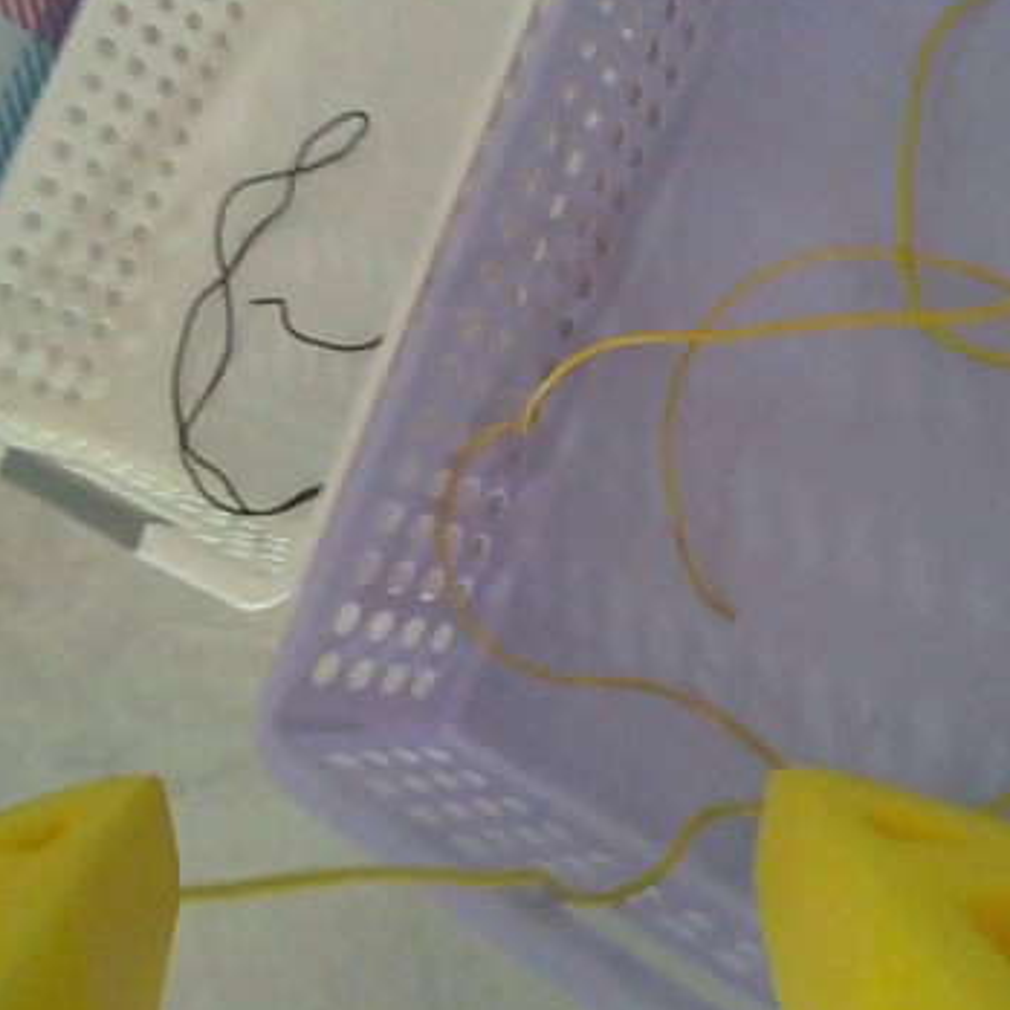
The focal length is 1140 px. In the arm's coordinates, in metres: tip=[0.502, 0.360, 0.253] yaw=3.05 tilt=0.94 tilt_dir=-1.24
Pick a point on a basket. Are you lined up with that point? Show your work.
Basket: pixel (904, 507)
Where the gripper would land if it went straight down: (921, 832)
Gap right in the image ~ 0.009 m
Gap up in the image ~ 0.082 m
Image right, in the arm's axes = (cos(yaw), sin(yaw)) = (cos(3.05), sin(3.05)) = (-0.996, 0.091)
Image up, in the arm's axes = (-sin(yaw), cos(yaw)) = (-0.091, -0.996)
Move = gap right * image right + gap up * image up = 0.009 * (-0.996, 0.091) + 0.082 * (-0.091, -0.996) = (-0.016, -0.081) m
New position = tip + move = (0.502, 0.360) + (-0.016, -0.081) = (0.486, 0.279) m
Length of the move = sqrt((-0.016)**2 + (-0.081)**2) = 0.083 m
Lined up (within 0.02 m)? 0.083 >= 0.02, so no
